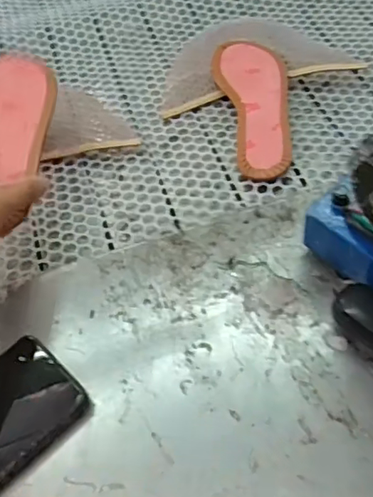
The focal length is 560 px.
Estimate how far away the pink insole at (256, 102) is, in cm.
59.8
